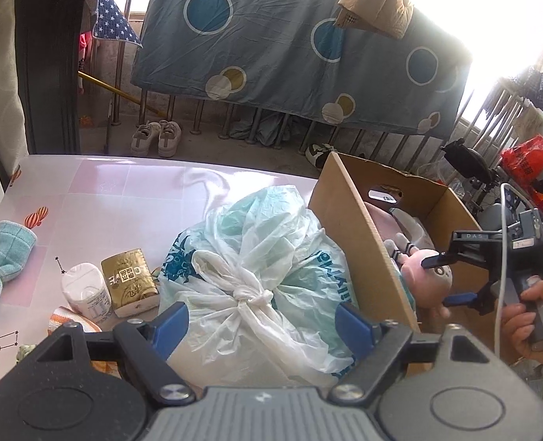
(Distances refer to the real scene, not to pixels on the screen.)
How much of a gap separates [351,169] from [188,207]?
0.906 ft

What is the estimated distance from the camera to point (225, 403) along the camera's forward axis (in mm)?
54

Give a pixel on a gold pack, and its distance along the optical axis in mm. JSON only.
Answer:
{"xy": [129, 281], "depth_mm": 292}

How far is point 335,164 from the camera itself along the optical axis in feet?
1.438

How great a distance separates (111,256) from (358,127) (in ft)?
4.812

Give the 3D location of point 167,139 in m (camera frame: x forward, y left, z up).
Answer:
(1.231, 0.466, 0.371)

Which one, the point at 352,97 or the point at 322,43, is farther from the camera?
the point at 352,97

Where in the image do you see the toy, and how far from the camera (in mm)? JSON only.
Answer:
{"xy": [429, 276], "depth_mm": 373}

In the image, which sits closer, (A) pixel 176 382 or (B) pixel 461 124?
(A) pixel 176 382

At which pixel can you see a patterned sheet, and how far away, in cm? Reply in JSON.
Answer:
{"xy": [298, 48], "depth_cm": 120.0}

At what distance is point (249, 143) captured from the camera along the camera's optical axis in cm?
155.3

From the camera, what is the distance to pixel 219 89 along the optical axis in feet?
4.260

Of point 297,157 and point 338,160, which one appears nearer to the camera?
point 338,160

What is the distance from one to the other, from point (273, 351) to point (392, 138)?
1695mm

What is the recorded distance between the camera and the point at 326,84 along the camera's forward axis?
1.325 m

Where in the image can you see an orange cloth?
(70, 315)

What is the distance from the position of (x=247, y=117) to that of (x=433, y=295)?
4.417 ft

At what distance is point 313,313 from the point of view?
26.4 cm

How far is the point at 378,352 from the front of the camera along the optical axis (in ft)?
0.246

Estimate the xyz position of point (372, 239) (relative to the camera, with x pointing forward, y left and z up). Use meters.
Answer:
(0.319, -0.115, -0.020)

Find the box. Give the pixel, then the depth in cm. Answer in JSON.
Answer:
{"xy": [353, 225], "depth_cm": 36.6}

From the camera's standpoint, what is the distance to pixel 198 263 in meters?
0.291

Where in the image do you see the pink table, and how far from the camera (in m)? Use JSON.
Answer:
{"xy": [102, 190], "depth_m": 0.415}
